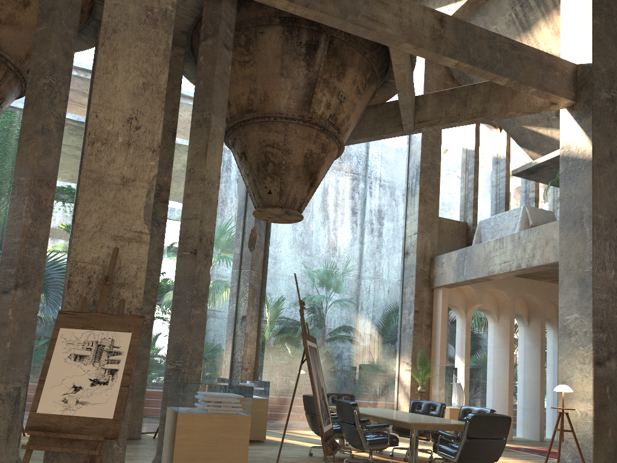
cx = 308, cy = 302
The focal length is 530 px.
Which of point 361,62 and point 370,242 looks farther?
point 370,242

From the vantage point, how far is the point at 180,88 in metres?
8.62

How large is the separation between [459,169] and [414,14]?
54882 millimetres

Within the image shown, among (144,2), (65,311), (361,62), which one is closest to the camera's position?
(65,311)

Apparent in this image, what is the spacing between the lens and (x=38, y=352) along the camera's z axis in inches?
1428

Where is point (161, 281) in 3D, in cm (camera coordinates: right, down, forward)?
(-1217, -176, 4374)

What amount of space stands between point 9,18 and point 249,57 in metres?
3.04

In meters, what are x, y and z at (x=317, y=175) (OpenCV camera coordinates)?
(0.15, -2.01, 8.37)

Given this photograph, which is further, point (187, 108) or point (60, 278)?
point (187, 108)

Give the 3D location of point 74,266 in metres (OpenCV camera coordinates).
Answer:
(-1.99, -0.31, 4.49)

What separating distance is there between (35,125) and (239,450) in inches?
164

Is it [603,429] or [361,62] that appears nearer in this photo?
[603,429]

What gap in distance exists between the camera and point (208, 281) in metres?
6.53

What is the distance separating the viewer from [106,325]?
4.11 meters

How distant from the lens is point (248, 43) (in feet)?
24.8

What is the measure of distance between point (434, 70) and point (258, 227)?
6.01m

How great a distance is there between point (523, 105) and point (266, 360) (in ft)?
131

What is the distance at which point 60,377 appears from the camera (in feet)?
13.0

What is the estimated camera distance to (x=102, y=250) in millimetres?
4588

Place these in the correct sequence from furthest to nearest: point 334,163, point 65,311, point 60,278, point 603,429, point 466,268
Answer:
point 334,163 → point 60,278 → point 466,268 → point 603,429 → point 65,311

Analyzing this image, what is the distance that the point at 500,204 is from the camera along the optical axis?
1323 centimetres

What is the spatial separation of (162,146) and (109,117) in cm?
383

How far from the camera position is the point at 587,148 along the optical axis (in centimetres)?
804
